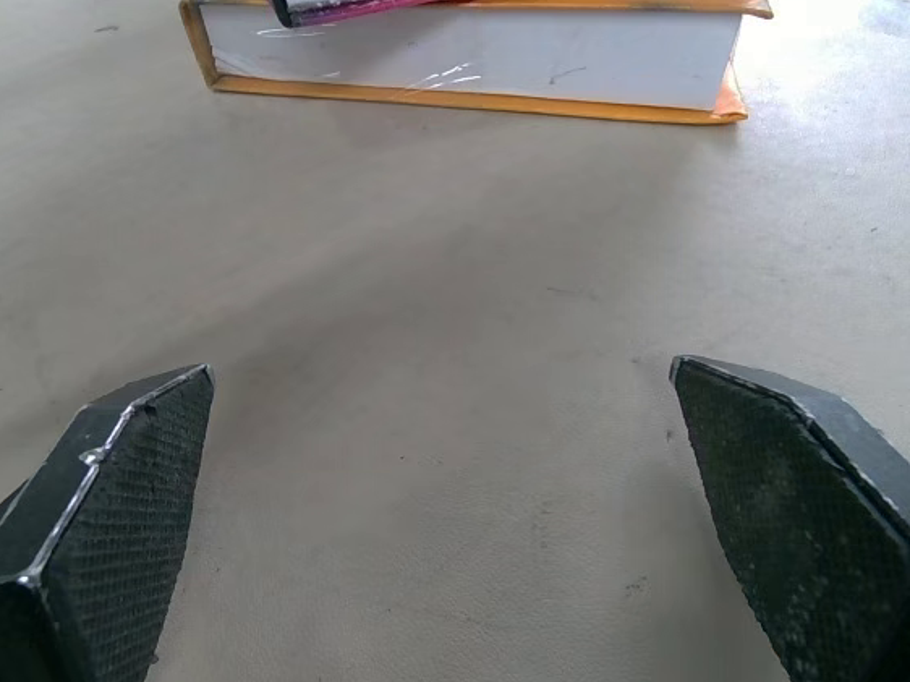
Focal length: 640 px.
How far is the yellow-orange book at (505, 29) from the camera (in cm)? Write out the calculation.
Real size ≈ 15.2 cm
Edges: (187, 29), (737, 29)
Apparent size = 737 − 187 = 550 px
Distance = focal length × real size / apparent size = 640 × 15.2 / 550 = 17.7 cm
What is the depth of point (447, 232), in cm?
14.8
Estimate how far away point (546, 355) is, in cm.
11.9
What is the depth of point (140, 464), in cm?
7.5
